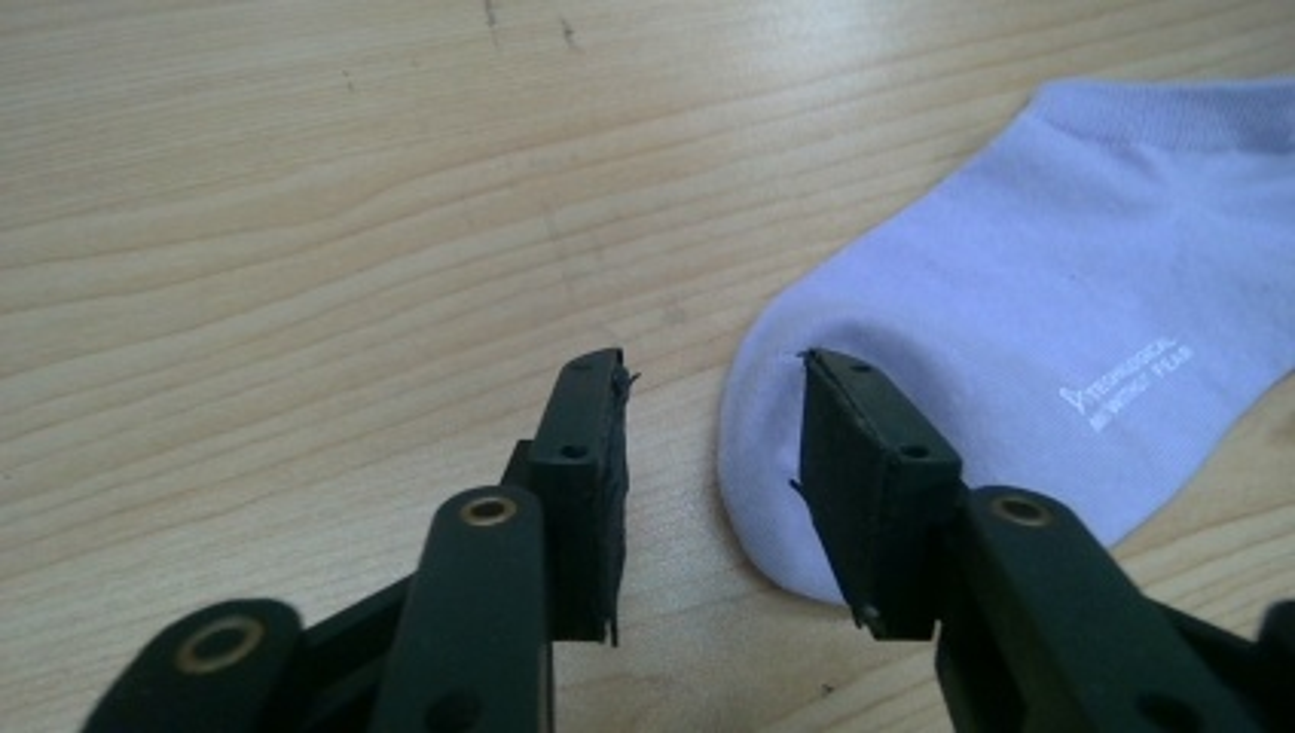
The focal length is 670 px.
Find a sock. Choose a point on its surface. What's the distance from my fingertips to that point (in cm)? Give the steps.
Where the fingertips would meet: at (704, 410), depth ≈ 11.4 cm
Sock: at (1064, 297), depth ≈ 15.2 cm
Ahead = object depth - fingertip depth = 15.2 - 11.4 = 3.8 cm
Right of the fingertips ≈ 8.7 cm
Down from the fingertips ≈ -2.3 cm
Distance = √(ahead² + right² + down²) = √(3.8² + 8.7² + (-2.3)²) = 9.8 cm
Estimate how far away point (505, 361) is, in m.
0.145
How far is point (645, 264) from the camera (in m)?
0.157
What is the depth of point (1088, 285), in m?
0.154
